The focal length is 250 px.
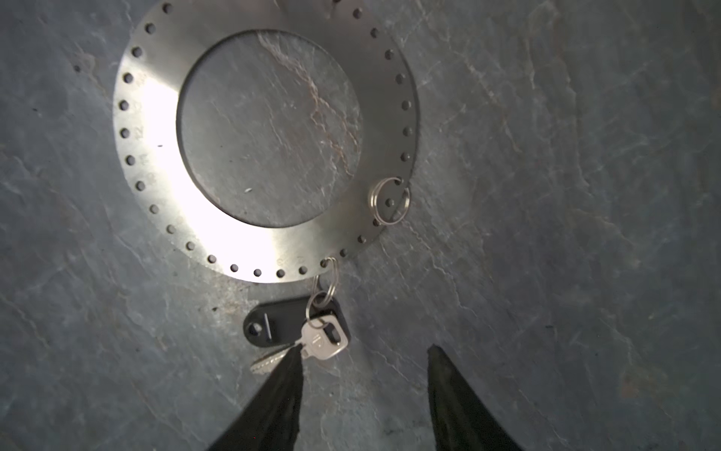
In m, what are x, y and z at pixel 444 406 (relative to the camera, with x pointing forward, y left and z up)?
(0.082, -0.027, -0.057)

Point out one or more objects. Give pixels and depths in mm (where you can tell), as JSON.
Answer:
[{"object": "black tag", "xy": [273, 324], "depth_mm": 132}, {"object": "silvery key", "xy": [324, 339], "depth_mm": 136}, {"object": "empty split ring", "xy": [390, 201]}]

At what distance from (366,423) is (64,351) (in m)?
0.158

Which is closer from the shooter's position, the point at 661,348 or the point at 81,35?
the point at 81,35

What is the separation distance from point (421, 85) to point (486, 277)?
105 millimetres

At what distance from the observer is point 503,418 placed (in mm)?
159

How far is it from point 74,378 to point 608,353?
11.99 inches

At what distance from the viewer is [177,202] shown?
0.397ft

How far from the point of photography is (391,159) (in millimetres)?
131

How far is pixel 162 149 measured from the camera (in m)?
0.118

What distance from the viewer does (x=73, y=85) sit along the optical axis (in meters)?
0.111

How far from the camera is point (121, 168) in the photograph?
0.117 m

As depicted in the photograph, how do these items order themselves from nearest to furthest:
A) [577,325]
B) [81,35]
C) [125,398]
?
[81,35] < [125,398] < [577,325]

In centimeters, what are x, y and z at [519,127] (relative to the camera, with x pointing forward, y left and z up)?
(13.8, -8.6, 4.7)

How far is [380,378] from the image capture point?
146mm

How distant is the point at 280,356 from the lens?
0.136 metres

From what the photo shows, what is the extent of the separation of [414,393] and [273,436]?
0.102 m

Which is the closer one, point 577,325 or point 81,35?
point 81,35
